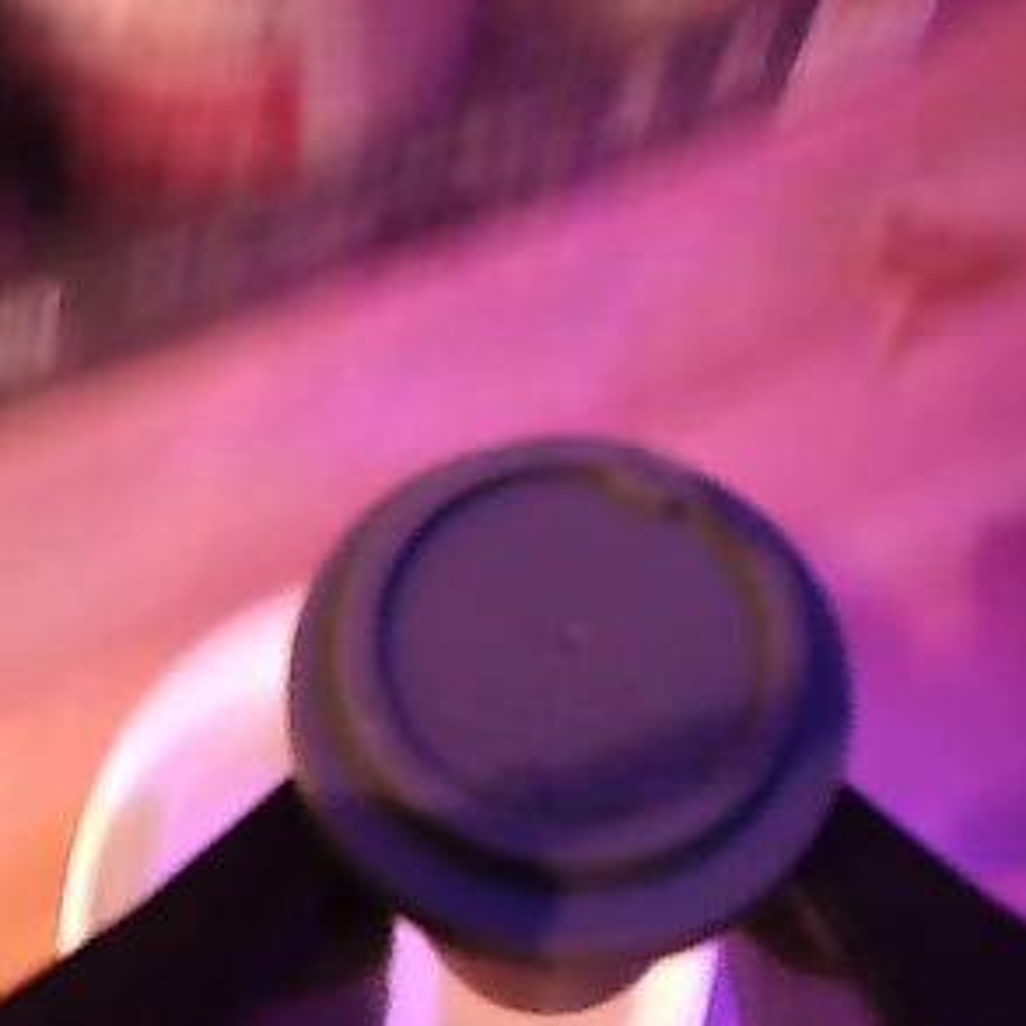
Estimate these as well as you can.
the coffee cup at <141, 831> range from camera (inches) = 8.1
the dark round coffee capsule at <569, 691> grip opening (inches) = 1.2
